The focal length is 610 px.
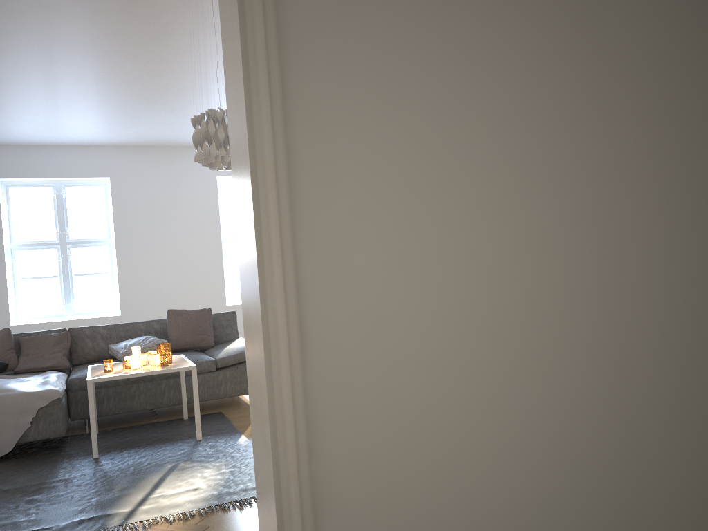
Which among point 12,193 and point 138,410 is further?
point 12,193

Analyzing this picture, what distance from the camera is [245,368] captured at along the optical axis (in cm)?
505

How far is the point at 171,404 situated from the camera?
15.8 feet

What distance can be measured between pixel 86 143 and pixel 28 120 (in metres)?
1.18

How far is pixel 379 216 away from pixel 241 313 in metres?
7.27

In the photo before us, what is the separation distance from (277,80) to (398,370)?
1.80 feet

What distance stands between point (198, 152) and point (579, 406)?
9.29 ft

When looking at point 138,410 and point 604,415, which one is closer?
point 604,415

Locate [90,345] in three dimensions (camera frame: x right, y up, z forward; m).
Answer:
(-2.29, -0.61, 5.32)

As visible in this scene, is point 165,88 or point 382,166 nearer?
point 382,166

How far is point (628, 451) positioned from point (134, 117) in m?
6.13

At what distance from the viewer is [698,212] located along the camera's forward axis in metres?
1.42

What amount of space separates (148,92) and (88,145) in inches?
93.6

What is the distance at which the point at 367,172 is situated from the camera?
3.59 ft

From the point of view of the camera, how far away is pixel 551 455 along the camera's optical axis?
4.08 feet

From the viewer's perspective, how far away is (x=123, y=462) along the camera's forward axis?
3723mm

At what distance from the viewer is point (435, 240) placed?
1146 mm

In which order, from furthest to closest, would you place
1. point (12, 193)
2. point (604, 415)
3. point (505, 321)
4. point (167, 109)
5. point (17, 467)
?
1. point (12, 193)
2. point (167, 109)
3. point (17, 467)
4. point (604, 415)
5. point (505, 321)

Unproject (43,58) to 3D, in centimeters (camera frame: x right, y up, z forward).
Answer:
(-229, 160, 452)

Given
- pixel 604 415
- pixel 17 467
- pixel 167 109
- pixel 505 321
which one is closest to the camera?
pixel 505 321

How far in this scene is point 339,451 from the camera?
42.0 inches

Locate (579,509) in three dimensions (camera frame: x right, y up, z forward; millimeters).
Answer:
(466, -486, 1270)

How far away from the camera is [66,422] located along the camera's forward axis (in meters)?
4.30
